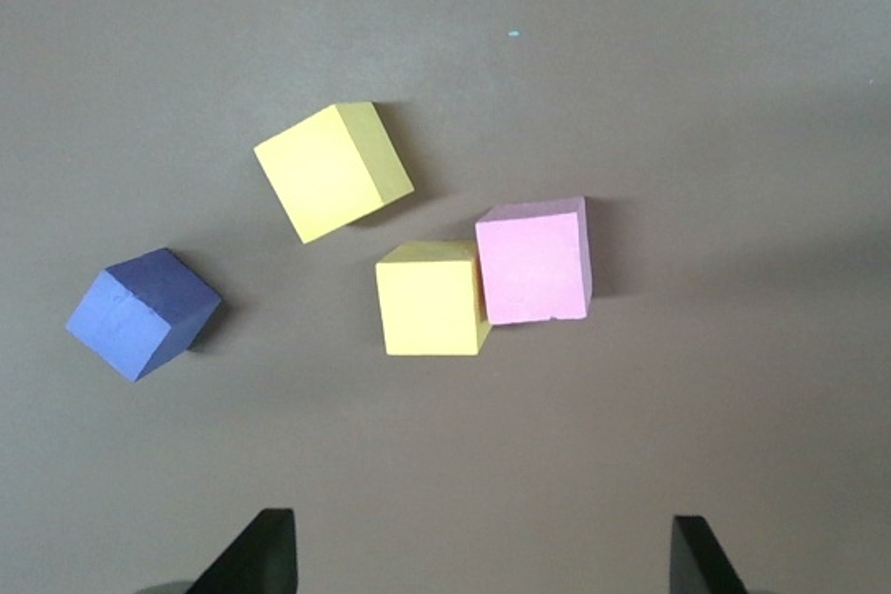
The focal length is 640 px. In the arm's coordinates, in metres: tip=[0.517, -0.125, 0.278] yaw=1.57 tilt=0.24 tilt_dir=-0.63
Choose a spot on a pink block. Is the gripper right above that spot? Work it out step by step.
Pink block: at (536, 267)
Spot straight below the gripper: (561, 305)
Gap right in the picture ≈ -0.015 m
Gap up in the picture ≈ 0.023 m
Picture right, in the arm's axes = (cos(yaw), sin(yaw)) = (cos(1.57), sin(1.57)) = (0.001, 1.000)
Picture up, in the arm's axes = (-sin(yaw), cos(yaw)) = (-1.000, 0.001)
Move = gap right * picture right + gap up * picture up = -0.015 * (0.001, 1.000) + 0.023 * (-1.000, 0.001) = (-0.023, -0.015) m
Goal = tip + move = (0.517, -0.125) + (-0.023, -0.015) = (0.494, -0.140) m
Length of the move = sqrt((-0.023)^2 + (-0.015)^2) = 0.027 m
Lined up (within 0.02 m)? 0.027 >= 0.02, so no
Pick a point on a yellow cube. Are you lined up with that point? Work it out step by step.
Yellow cube: at (334, 168)
Spot straight below the gripper: (561, 305)
Gap right in the picture ≈ -0.133 m
Gap up in the picture ≈ 0.081 m
Picture right, in the arm's axes = (cos(yaw), sin(yaw)) = (cos(1.57), sin(1.57)) = (0.001, 1.000)
Picture up, in the arm's axes = (-sin(yaw), cos(yaw)) = (-1.000, 0.001)
Move = gap right * picture right + gap up * picture up = -0.133 * (0.001, 1.000) + 0.081 * (-1.000, 0.001) = (-0.081, -0.133) m
Goal = tip + move = (0.517, -0.125) + (-0.081, -0.133) = (0.436, -0.258) m
Length of the move = sqrt((-0.081)^2 + (-0.133)^2) = 0.156 m
Lined up (within 0.02 m)? 0.156 >= 0.02, so no
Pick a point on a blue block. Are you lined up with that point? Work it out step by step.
Blue block: at (148, 306)
Spot straight below the gripper: (561, 305)
Gap right in the picture ≈ -0.276 m
Gap up in the picture ≈ -0.008 m
Picture right, in the arm's axes = (cos(yaw), sin(yaw)) = (cos(1.57), sin(1.57)) = (0.001, 1.000)
Picture up, in the arm's axes = (-sin(yaw), cos(yaw)) = (-1.000, 0.001)
Move = gap right * picture right + gap up * picture up = -0.276 * (0.001, 1.000) + (-0.008) * (-1.000, 0.001) = (0.008, -0.276) m
Goal = tip + move = (0.517, -0.125) + (0.008, -0.276) = (0.525, -0.401) m
Length of the move = sqrt(0.008^2 + (-0.276)^2) = 0.276 m
Lined up (within 0.02 m)? 0.276 >= 0.02, so no
